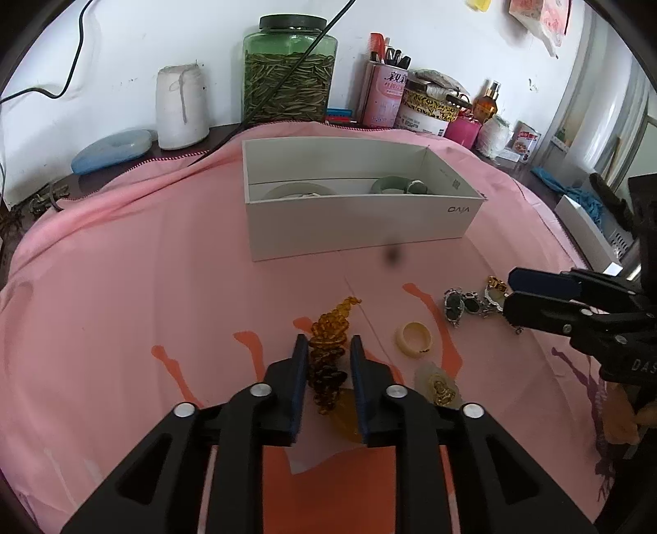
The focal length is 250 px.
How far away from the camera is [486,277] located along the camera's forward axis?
18.4 cm

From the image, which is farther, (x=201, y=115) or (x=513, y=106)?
(x=513, y=106)

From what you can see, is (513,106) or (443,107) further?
(513,106)

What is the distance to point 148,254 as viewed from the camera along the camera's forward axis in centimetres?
14.8

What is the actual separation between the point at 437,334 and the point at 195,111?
35.1 cm

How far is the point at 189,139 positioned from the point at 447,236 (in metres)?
0.32

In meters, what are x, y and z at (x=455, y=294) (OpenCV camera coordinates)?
(0.081, 0.009, 0.147)

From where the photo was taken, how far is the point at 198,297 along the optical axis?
0.14 meters

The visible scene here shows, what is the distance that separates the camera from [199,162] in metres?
0.20

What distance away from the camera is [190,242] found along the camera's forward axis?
16.0cm

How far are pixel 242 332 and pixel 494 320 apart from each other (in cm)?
17.3

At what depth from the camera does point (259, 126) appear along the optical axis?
0.23 m

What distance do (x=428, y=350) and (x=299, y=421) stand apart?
91mm

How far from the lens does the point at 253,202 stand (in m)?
0.12

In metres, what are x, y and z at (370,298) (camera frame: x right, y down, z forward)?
(0.025, 0.012, 0.155)

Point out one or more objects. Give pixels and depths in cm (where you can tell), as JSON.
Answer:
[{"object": "green jar", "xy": [289, 70], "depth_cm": 21.9}, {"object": "cream ring", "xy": [413, 337]}, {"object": "pink pen holder", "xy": [382, 95], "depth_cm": 30.3}, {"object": "blue pouch", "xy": [112, 150]}, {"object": "white box", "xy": [357, 224], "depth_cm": 15.9}, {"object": "gold-and-white pendant", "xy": [438, 388], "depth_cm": 12.3}]

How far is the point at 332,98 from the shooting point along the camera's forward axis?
342mm

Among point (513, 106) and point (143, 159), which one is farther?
point (513, 106)
